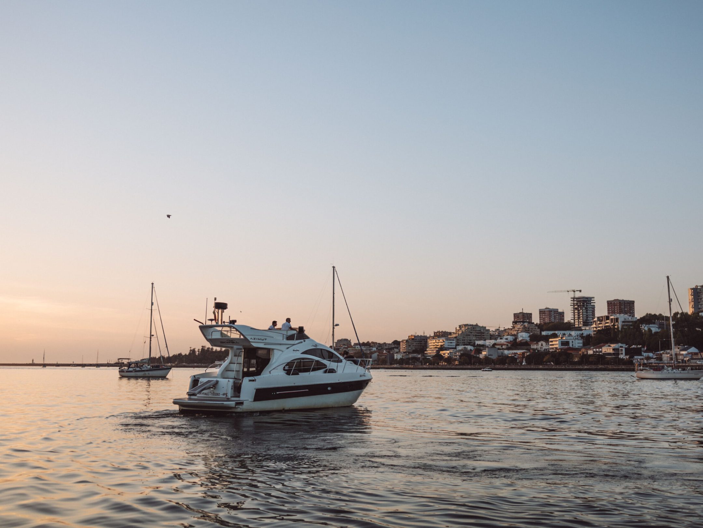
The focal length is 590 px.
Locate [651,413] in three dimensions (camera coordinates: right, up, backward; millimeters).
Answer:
(15246, -7561, -29781)

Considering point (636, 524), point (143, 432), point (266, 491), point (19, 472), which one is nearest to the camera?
point (636, 524)

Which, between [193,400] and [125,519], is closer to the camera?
[125,519]

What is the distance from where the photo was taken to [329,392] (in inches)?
1174

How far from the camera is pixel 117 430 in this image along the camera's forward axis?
70.9 ft

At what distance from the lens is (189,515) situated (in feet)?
31.6

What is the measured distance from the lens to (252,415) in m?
26.7

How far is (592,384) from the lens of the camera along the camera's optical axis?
7256 cm

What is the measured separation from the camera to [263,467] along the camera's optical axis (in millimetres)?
14086

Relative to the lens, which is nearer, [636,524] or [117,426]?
[636,524]

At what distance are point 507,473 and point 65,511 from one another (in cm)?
893

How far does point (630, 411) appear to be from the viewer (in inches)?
1211

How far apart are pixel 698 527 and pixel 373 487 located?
18.2 ft

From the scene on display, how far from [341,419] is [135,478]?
14197mm

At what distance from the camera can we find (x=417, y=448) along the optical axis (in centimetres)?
1709

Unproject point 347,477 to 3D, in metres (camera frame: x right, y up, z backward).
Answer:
(-0.09, -4.62, -12.70)

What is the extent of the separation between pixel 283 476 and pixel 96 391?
1877 inches

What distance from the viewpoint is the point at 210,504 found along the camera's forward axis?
10359 millimetres

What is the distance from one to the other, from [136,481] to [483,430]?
13.6 m

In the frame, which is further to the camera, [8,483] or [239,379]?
[239,379]

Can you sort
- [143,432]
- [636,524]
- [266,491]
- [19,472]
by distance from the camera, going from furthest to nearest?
1. [143,432]
2. [19,472]
3. [266,491]
4. [636,524]

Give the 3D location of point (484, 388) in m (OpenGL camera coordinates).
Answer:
(14.70, -13.73, -65.00)

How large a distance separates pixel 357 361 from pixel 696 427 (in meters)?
17.2
